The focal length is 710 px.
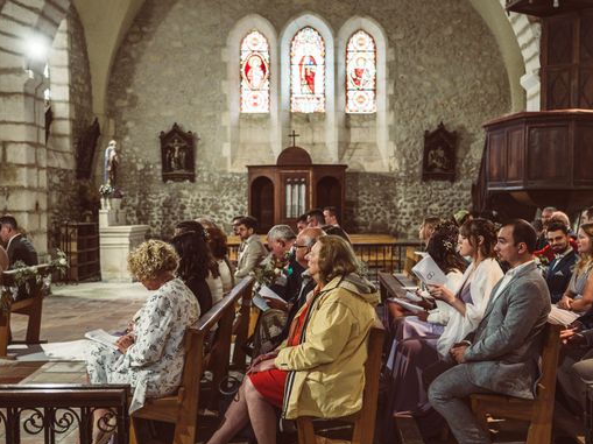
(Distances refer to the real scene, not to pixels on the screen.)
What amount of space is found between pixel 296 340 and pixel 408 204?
1227 centimetres

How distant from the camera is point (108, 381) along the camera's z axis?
11.7ft

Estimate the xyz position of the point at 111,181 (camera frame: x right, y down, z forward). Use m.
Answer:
(-3.39, -0.75, 13.07)

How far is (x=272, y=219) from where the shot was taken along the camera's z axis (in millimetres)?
15126

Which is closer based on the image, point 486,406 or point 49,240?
point 486,406

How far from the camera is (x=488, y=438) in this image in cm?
328

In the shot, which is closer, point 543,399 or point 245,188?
point 543,399

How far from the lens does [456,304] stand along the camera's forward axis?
3.60m

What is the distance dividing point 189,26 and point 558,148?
31.1ft

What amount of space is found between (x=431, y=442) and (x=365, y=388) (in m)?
0.75

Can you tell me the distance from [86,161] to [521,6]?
9055mm

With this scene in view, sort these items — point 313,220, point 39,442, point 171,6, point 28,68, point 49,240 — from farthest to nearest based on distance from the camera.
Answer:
1. point 171,6
2. point 49,240
3. point 28,68
4. point 313,220
5. point 39,442

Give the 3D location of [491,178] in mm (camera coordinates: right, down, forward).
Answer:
(2561, -567, 9266)

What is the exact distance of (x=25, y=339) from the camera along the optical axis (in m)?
7.05

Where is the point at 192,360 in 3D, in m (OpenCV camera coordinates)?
(-0.50, 0.68, 3.44)

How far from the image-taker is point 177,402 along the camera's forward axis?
11.3 feet

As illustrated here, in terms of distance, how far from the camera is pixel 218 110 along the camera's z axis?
50.8 ft

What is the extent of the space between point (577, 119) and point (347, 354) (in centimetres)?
606

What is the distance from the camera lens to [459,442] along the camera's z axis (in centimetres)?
328

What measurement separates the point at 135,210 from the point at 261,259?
31.1ft

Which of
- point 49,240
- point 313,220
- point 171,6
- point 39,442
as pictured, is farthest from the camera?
point 171,6

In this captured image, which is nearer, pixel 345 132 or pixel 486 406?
pixel 486 406

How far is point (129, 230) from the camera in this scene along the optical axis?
12.3 meters
